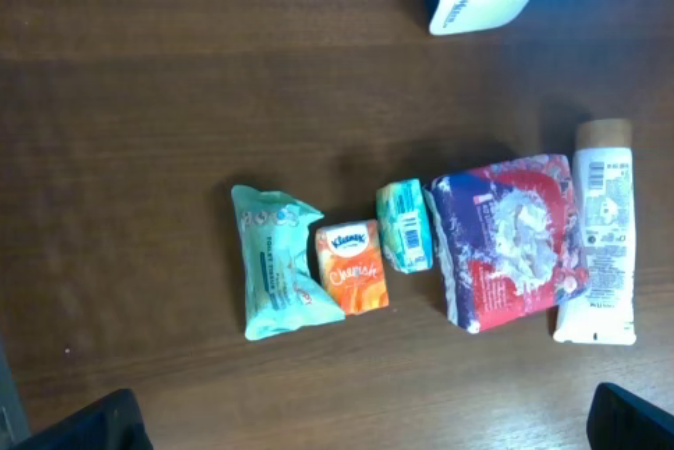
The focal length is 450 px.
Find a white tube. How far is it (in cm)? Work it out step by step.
Pixel: (595, 321)
Edges: (595, 121), (595, 342)
Span in the image = 342 - 121 = 221 px
True span ≈ 20.9 cm
Distance = focal length · true span / span in the image = 450 · 20.9 / 221 = 42.6 cm
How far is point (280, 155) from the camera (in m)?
0.39
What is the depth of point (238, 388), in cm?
39.0
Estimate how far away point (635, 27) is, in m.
0.46
